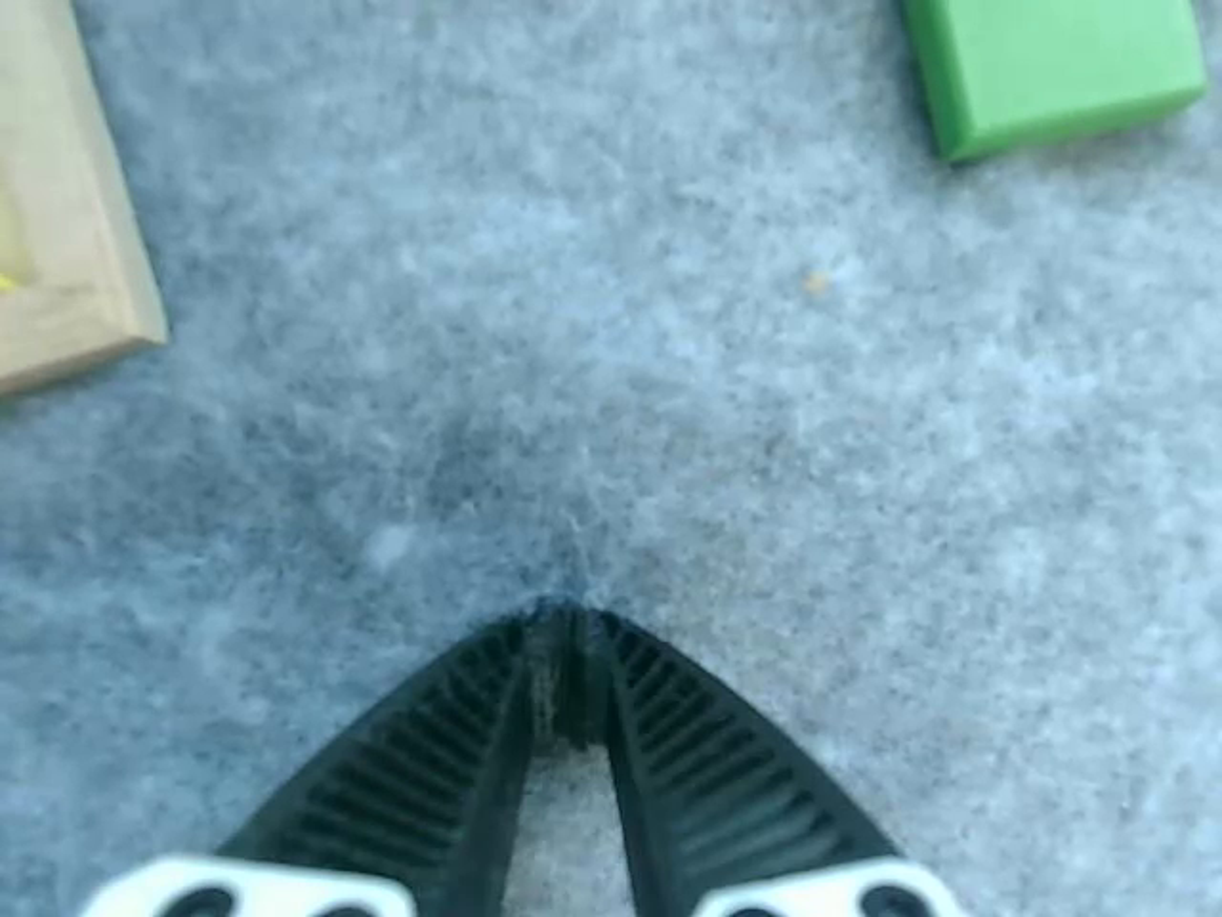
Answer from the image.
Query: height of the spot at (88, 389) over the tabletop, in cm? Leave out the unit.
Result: 0.0
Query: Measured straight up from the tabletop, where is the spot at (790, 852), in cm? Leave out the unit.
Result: 4.6
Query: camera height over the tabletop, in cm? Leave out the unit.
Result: 12.4
